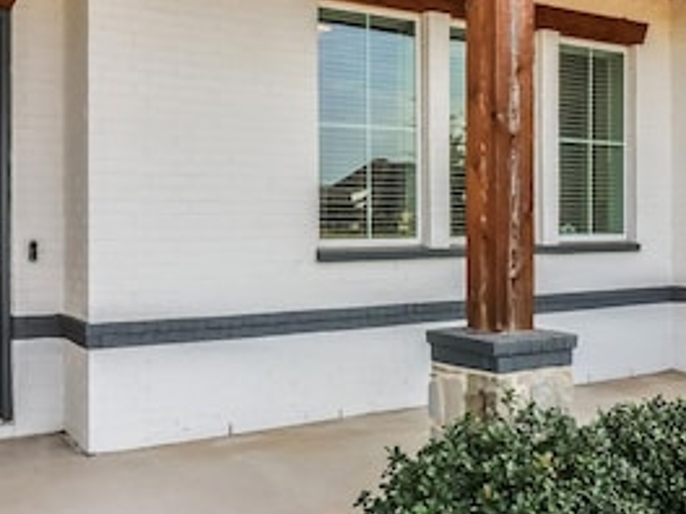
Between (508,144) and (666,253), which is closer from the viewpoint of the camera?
(508,144)

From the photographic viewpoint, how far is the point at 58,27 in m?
5.16

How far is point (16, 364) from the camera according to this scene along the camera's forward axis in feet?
16.8

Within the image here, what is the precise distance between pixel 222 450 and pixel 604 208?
3726mm

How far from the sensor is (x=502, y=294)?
12.9ft

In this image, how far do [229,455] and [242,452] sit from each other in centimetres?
8

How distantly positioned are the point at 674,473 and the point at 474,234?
1395mm

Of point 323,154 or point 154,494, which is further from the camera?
point 323,154

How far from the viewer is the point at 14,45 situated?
16.6ft

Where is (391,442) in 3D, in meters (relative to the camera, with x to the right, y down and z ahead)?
(0.29, 1.08, 5.02)

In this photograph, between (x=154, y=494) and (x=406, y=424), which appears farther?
(x=406, y=424)

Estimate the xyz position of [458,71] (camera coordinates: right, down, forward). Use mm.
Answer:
(830, -1318, 6062)

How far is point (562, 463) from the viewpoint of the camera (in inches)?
120

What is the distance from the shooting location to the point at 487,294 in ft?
13.0

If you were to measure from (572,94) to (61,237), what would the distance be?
3.95 metres

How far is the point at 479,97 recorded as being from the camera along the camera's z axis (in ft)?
13.0

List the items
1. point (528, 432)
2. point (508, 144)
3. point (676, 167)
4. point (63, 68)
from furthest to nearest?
point (676, 167)
point (63, 68)
point (508, 144)
point (528, 432)

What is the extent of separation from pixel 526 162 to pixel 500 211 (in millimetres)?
273

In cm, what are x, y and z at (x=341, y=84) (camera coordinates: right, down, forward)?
(0, -113, 566)

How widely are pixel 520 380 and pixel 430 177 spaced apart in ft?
7.86

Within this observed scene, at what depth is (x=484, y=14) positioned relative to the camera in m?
3.97

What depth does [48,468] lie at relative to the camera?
4.55 meters

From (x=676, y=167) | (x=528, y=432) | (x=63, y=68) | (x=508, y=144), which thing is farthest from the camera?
(x=676, y=167)
